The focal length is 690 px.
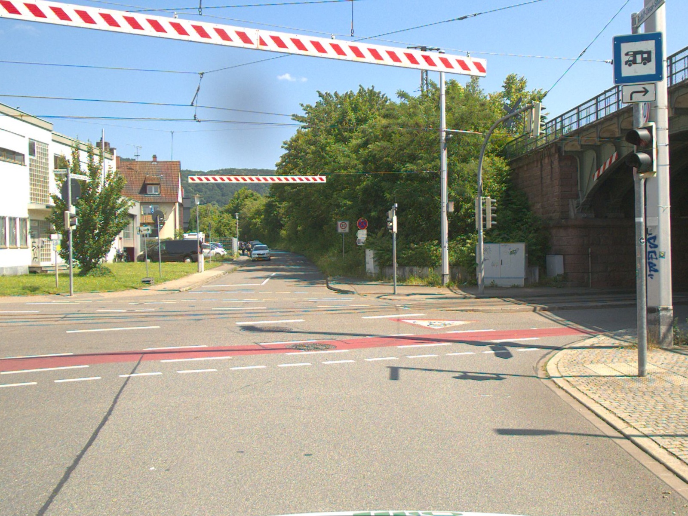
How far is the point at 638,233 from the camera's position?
29.3m

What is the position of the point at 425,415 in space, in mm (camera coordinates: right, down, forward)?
(811, 1497, 6923)

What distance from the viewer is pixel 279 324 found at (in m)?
14.8

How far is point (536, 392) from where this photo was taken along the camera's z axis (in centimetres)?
803

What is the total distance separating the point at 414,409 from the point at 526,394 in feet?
5.03

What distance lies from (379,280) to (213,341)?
785 inches

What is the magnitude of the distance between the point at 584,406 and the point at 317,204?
47.1m

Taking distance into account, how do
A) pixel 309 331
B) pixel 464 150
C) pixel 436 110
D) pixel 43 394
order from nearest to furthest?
pixel 43 394 → pixel 309 331 → pixel 464 150 → pixel 436 110

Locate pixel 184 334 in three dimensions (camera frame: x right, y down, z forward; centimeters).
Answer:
(-303, 138, 1332)

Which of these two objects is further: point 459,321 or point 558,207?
point 558,207

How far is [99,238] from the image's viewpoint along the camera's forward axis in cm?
3233

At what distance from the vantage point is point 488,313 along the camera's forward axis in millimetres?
16946

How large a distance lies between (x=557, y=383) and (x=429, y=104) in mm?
23589

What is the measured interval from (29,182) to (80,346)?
2993 cm

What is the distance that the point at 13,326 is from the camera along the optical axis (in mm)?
15517

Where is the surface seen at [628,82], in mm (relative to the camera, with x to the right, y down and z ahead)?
(3598, -2111, 8625)

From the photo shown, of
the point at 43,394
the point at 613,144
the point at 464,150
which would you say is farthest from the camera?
the point at 464,150

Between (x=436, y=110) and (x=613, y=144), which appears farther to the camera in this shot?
(x=436, y=110)

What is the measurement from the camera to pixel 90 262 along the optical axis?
32.2 metres

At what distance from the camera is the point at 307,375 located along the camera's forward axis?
9060 millimetres

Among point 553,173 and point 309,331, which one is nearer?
point 309,331

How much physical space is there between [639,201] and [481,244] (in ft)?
27.9

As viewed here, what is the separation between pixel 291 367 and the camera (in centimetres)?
980
